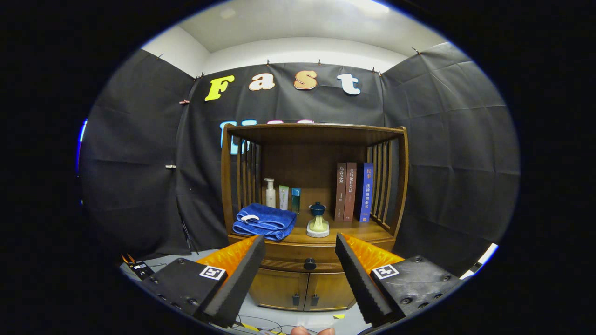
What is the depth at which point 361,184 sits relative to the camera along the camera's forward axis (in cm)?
56.9

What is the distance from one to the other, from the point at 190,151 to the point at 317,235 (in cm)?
126.6

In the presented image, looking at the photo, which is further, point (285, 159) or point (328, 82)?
point (328, 82)

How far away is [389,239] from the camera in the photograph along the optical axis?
383mm

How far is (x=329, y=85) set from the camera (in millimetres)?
1077

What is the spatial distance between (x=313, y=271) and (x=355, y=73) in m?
1.682

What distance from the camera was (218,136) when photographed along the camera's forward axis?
107.1cm

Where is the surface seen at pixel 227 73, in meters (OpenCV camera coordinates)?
(-0.752, -1.165, 1.070)

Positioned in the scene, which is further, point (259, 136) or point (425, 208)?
point (425, 208)

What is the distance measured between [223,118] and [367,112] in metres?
1.183

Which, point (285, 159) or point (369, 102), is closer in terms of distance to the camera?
point (285, 159)

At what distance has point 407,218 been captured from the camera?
32.81 inches

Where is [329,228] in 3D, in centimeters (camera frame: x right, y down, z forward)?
(10.3, 22.9, 51.8)

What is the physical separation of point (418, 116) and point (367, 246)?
3.684ft

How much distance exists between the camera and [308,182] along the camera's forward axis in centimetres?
74.4

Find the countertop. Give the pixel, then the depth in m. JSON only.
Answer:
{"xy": [348, 228], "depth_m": 0.503}

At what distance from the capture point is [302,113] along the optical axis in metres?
1.074

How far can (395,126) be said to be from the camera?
991 millimetres
